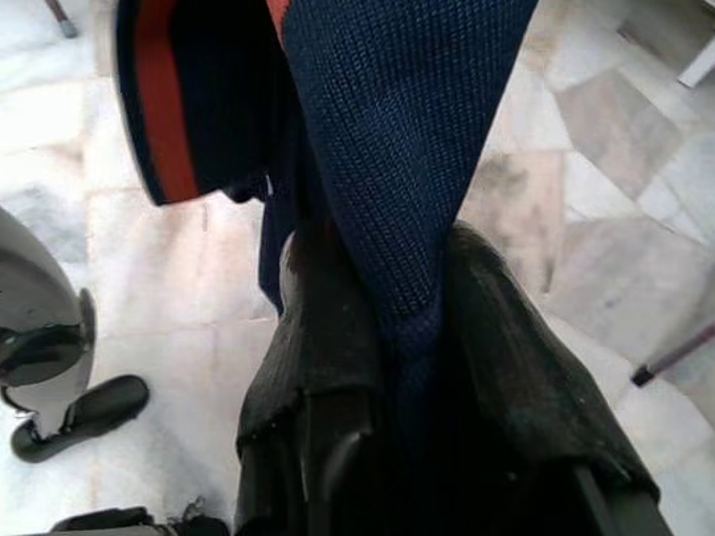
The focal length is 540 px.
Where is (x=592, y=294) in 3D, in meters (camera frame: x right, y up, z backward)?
(0.419, -0.047, -0.978)

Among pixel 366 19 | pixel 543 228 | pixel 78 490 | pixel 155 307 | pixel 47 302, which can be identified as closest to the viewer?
pixel 366 19

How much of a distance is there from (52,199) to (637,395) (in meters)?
1.034

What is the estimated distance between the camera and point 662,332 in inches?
38.12

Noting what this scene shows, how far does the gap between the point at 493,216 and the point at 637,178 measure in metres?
0.331

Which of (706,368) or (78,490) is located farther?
(706,368)

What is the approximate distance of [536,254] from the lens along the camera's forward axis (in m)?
0.996

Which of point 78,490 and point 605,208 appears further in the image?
point 605,208

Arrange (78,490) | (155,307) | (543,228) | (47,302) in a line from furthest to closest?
(543,228), (155,307), (78,490), (47,302)

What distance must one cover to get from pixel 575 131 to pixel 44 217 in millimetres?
1022

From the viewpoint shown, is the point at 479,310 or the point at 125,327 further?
the point at 125,327

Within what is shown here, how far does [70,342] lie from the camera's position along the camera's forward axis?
0.436 metres

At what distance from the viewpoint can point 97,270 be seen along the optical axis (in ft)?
2.757

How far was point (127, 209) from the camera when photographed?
89.4 centimetres

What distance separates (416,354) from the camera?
65 mm

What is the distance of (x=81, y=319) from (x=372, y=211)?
45.1cm

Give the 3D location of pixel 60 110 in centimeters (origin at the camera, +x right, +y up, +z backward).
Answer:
(-53.9, 28.6, -95.2)

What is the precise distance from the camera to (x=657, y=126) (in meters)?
1.171

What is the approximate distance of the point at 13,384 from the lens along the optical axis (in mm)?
427

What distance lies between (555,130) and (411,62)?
46.00 inches

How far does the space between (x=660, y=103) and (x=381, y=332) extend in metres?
1.362

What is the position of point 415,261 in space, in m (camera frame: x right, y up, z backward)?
(0.007, 0.001, -0.064)

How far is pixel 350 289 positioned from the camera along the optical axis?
2.59 inches
